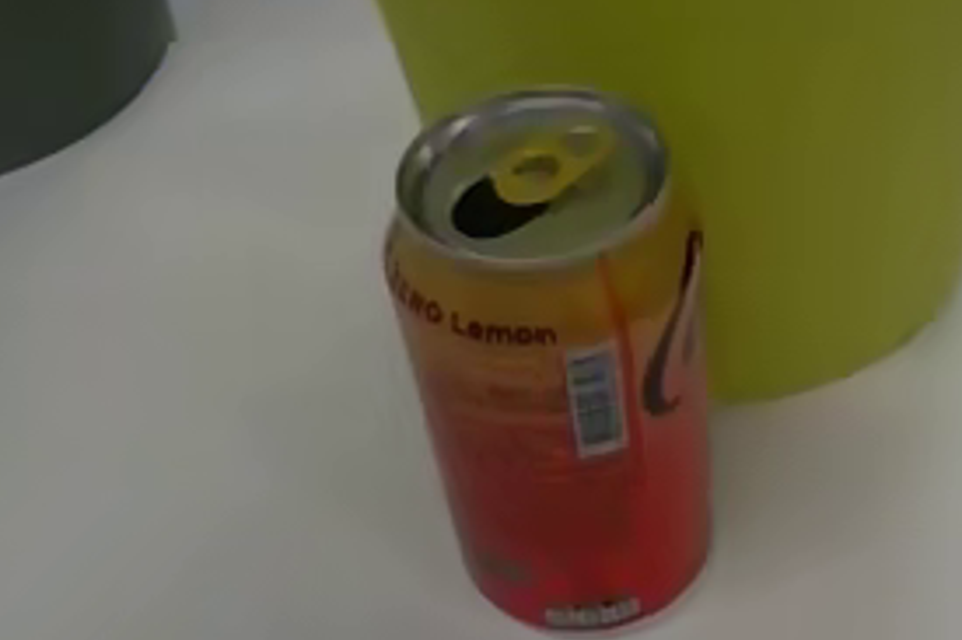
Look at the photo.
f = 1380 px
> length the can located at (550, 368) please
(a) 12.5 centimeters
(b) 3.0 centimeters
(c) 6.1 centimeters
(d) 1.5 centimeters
a
